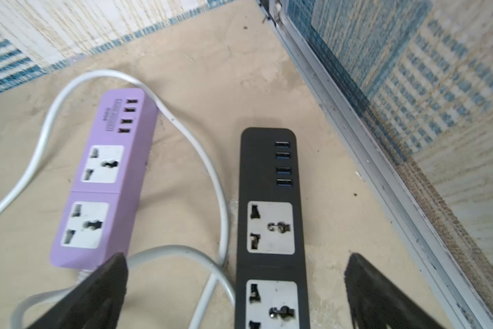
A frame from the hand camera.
Prompt: Suppose a camera move to centre the purple strip at pixel (104, 179) is too small. Which side of centre will the purple strip at pixel (104, 179) still be on, right or left?
Response: Left.

Prompt: If the black strip at pixel (270, 221) were spun around to face directly toward the purple strip at pixel (104, 179), which side of the picture would it be facing, left or right?
Response: Left.

